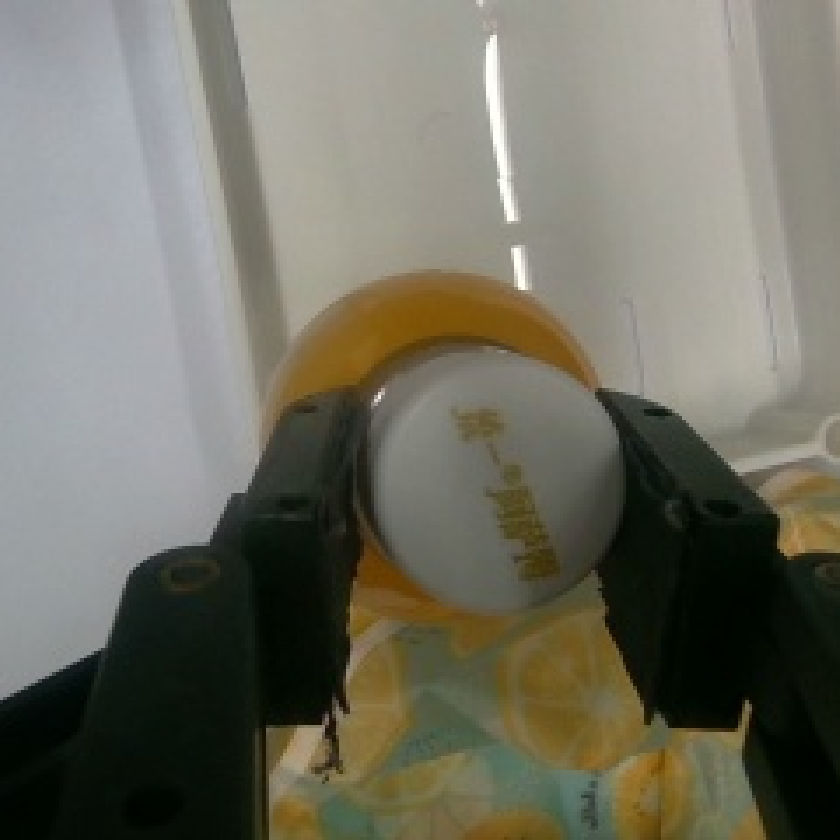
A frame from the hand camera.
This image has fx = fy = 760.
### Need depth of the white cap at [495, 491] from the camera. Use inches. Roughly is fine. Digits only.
4

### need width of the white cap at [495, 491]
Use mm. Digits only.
30

